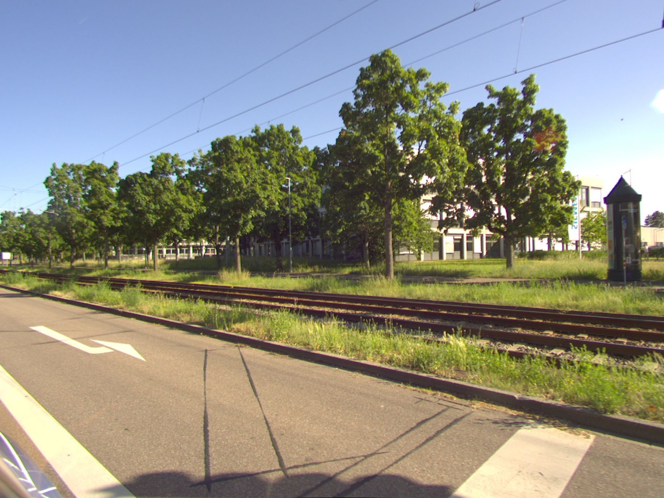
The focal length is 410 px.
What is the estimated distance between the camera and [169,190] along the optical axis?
3239 centimetres

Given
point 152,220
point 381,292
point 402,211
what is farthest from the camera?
point 402,211

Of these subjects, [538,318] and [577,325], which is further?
[538,318]

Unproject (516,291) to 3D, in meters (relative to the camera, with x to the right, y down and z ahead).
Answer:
(6.24, 1.41, 13.80)

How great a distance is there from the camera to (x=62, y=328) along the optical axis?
8.82 m

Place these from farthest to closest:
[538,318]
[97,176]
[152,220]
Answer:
[97,176] → [152,220] → [538,318]

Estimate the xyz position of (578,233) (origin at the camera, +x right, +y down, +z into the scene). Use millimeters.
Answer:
(23280, -1374, 38440)

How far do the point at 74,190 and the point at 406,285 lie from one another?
4728 centimetres

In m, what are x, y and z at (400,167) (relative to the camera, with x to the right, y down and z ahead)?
(2.70, -3.09, 16.05)

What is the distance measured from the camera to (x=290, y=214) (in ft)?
128

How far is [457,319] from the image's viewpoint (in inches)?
402

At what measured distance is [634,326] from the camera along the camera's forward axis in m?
8.82

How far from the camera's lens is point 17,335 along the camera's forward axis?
8.24 metres

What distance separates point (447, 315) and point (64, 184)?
52517mm

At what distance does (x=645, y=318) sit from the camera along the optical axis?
9.45 metres

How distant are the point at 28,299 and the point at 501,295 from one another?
16974 mm

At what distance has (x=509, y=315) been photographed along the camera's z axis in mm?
10712

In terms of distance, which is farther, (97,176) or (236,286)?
(97,176)

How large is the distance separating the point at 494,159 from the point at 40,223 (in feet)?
190

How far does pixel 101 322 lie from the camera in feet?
31.1

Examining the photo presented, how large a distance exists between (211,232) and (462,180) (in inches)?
1545

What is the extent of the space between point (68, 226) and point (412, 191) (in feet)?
157

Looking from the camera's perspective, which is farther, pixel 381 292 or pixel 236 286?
pixel 236 286
